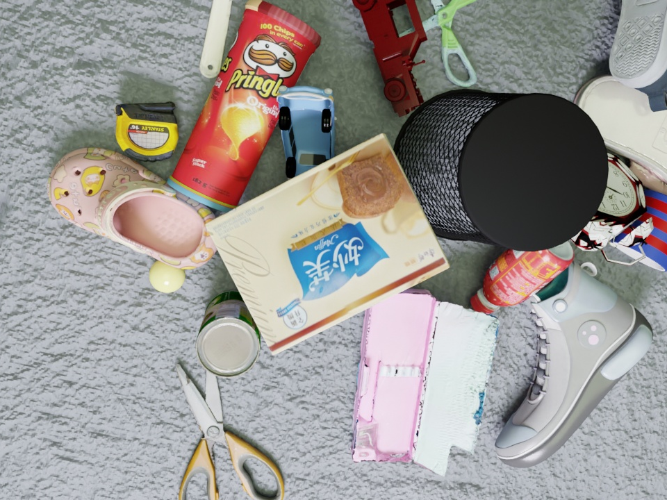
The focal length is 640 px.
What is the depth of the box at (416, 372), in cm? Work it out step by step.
Endpoints: (427, 292), (400, 462)
True size: about 20.8 cm
Apparent size = sqrt((427 - 400)^2 + (462 - 292)^2) = 172 px
Depth = focal length * true size / apparent size = 640 * 20.8 / 172 = 77.4 cm
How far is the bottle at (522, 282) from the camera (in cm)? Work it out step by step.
Endpoints: (472, 309), (569, 241)
True size: about 14.1 cm
Apparent size = sqrt((569 - 472)^2 + (309 - 241)^2) = 118 px
Depth = focal length * true size / apparent size = 640 * 14.1 / 118 = 76.5 cm
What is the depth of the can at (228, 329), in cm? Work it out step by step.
Endpoints: (228, 291), (228, 377)
True size: about 9.6 cm
Apparent size = 377 - 291 = 86 px
Depth = focal length * true size / apparent size = 640 * 9.6 / 86 = 71.4 cm
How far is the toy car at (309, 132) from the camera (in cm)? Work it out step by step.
Endpoints: (296, 85), (299, 174)
True size: about 9.6 cm
Apparent size = sqrt((299 - 296)^2 + (174 - 85)^2) = 89 px
Depth = focal length * true size / apparent size = 640 * 9.6 / 89 = 69.0 cm
